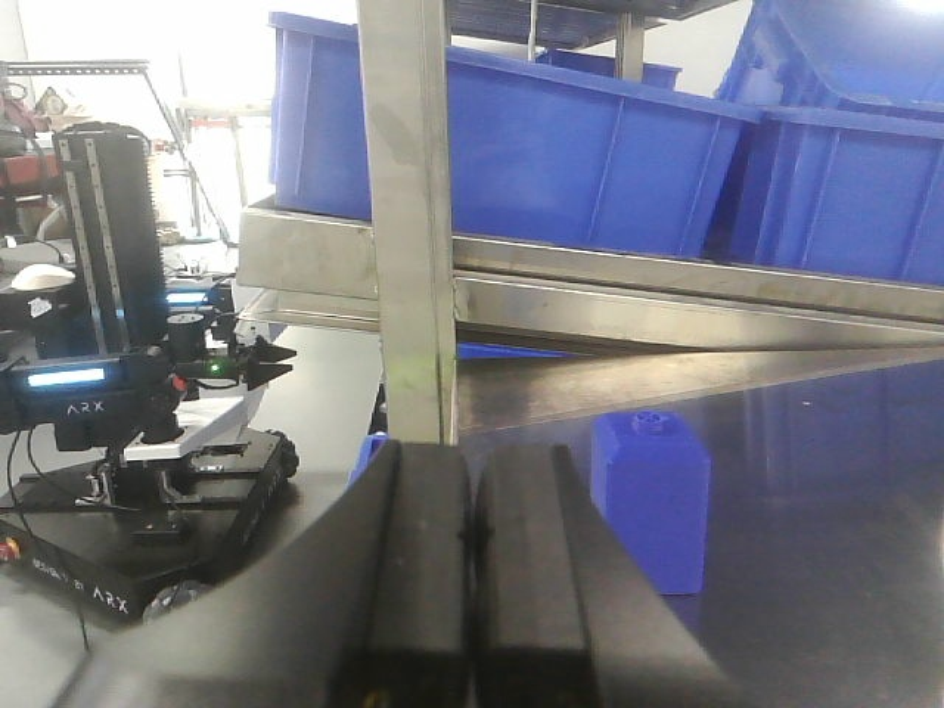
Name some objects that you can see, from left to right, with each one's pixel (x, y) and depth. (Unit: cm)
1. metal shelf rack: [403, 276]; 59.3 cm
2. large blue plastic bin: [555, 155]; 68.8 cm
3. blue box: [651, 472]; 30.9 cm
4. large blue plastic bin: [851, 193]; 66.3 cm
5. large blue plastic bin: [873, 56]; 90.0 cm

